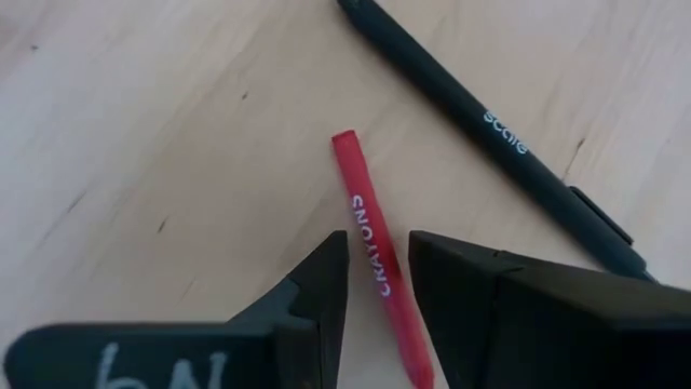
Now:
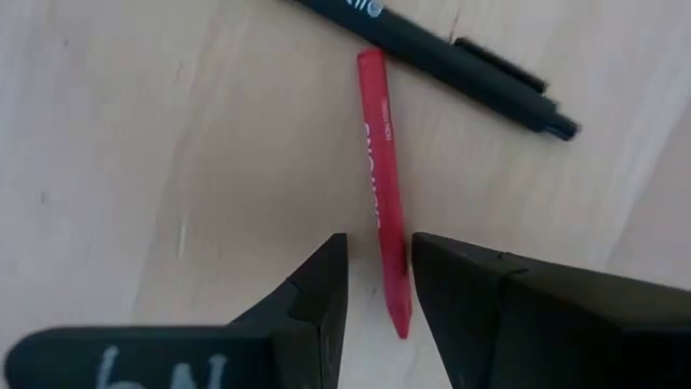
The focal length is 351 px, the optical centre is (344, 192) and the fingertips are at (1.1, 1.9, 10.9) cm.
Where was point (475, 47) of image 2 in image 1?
[585, 196]
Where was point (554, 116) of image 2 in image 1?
[641, 270]
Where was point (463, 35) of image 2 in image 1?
[575, 183]
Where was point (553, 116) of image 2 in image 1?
[640, 270]
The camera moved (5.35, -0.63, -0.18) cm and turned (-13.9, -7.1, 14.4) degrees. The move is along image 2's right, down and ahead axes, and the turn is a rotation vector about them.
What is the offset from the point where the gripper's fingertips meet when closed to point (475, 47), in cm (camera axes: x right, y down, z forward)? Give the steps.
Match in image 1: (585, 196)
Lens distortion: small
Without the rotation = (585, 196) rotated by (13.9, 7.1, -14.4) degrees = (651, 29)
Disparity in x = 651 − 475 = 176 px
Pixels from centre = 651 − 344 = 307 px
Depth = (focal length × move right − pixels from centre × move ahead) ÷ disparity = (351 × 5.35 − 307 × (-0.18)) ÷ 176 = (1877.85 − (-55.26)) ÷ 176 = 1933.11 ÷ 176 = 11.0 cm
Right of the camera = (x − centre x) × depth ÷ focal length = (475 − 344) × 11.0 ÷ 351 = 4.1 cm
Down from the camera = (y − centre y) × depth ÷ focal length = (47 − 192) × 11.0 ÷ 351 = -4.5 cm
Offset = (right, down, depth) − fingertips = (4.1, -4.5, 11.0) − (1.1, 1.9, 10.9) = (3.0, -6.4, 0.1) cm
Is that point where the fingertips would close? no
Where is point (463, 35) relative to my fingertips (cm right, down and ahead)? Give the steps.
Match in image 1: (575, 183)
Lens distortion: small
Without the rotation = (575, 183) rotated by (13.9, 7.1, -14.4) degrees = (637, 17)
Disparity in x = 637 − 463 = 174 px
Pixels from centre = 637 − 344 = 293 px
Depth = (focal length × move right − pixels from centre × move ahead) ÷ disparity = (351 × 5.35 − 293 × (-0.18)) ÷ 174 = (1877.85 − (-52.74)) ÷ 174 = 1930.59 ÷ 174 = 11.1 cm
Right of the camera = (x − centre x) × depth ÷ focal length = (463 − 344) × 11.1 ÷ 351 = 3.8 cm
Down from the camera = (y − centre y) × depth ÷ focal length = (35 − 192) × 11.1 ÷ 351 = -5.0 cm
Offset = (right, down, depth) − fingertips = (3.8, -5.0, 11.1) − (1.1, 1.9, 10.9) = (2.7, -6.9, 0.2) cm
Is that point where the fingertips would close? no
